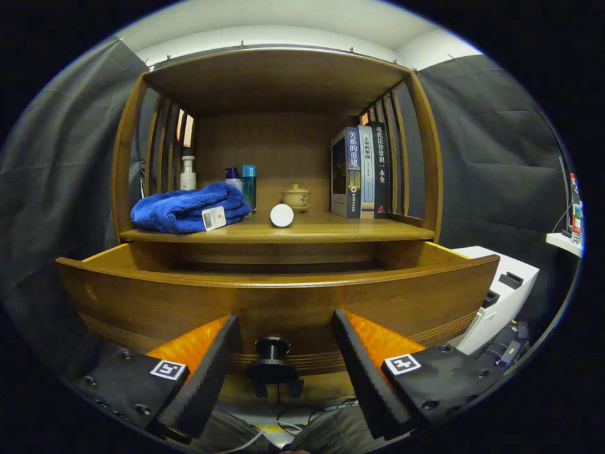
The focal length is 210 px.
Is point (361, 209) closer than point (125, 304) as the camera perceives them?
No

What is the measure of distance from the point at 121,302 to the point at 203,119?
2.345 feet

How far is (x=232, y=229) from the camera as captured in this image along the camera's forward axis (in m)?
0.33

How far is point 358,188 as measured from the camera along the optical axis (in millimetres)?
478

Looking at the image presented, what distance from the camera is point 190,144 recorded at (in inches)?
21.99

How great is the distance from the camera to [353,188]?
478 millimetres

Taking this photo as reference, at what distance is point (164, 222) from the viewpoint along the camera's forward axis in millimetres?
244

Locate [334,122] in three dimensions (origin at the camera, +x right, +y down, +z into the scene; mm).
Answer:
(119, -421, 631)

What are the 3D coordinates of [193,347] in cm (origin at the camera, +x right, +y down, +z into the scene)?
(-6.0, 7.7, 8.4)

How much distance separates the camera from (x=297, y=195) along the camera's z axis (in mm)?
568

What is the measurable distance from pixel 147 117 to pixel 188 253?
45.59 inches

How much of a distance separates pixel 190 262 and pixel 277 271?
0.23m

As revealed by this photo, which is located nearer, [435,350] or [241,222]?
[435,350]

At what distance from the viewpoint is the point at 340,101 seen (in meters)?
0.51

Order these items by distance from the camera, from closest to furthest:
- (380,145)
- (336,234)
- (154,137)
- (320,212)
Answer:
(336,234) → (154,137) → (380,145) → (320,212)

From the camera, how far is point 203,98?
0.43 m

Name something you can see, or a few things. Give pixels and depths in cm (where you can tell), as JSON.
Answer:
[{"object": "white appliance", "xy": [499, 290]}, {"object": "countertop", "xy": [316, 232], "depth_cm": 31.1}, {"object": "small white remote", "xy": [213, 217], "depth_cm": 32.3}, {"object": "black drawer knob", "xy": [272, 359]}, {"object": "small lidded ceramic jar", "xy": [295, 196], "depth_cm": 56.9}, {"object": "white pump bottle", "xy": [188, 173], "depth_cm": 50.4}]

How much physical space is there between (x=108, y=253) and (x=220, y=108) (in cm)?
58.1
